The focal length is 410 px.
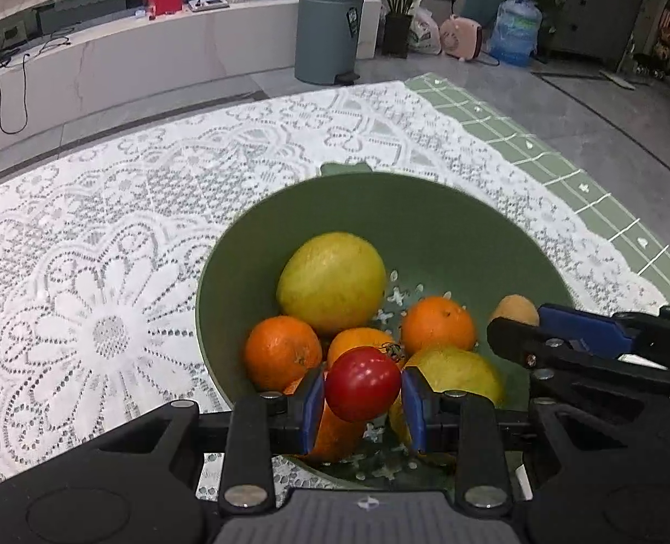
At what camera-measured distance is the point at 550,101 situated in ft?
5.589

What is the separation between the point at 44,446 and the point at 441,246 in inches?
11.97

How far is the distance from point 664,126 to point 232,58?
2.590 m

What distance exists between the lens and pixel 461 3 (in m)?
1.963

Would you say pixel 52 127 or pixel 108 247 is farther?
pixel 52 127

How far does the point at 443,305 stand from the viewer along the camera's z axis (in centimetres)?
24.4

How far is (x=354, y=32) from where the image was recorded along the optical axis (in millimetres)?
1388

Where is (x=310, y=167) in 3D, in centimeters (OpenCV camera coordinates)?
(-2.5, -10.5, 40.1)

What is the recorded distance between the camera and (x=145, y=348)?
0.254 meters

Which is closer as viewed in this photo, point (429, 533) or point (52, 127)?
point (429, 533)

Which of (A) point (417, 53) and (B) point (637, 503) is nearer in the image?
(B) point (637, 503)

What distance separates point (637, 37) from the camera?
2677mm

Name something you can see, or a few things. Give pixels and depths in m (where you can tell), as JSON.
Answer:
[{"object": "large yellow-green fruit", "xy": [330, 283], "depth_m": 0.231}, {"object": "white lace tablecloth", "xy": [91, 265]}, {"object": "brown round fruit", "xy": [514, 309], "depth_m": 0.178}, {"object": "red tomato", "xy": [362, 383], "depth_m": 0.144}, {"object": "grey bin", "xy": [329, 32], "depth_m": 1.355}, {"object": "green bowl", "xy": [420, 210], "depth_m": 0.268}]

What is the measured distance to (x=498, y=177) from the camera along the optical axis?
42.0 centimetres

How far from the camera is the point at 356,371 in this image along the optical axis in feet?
0.480

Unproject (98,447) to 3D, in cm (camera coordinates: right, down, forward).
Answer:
(-5.1, 3.7, 7.1)

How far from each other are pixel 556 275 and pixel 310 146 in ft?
0.983

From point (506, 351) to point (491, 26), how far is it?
270.3 cm
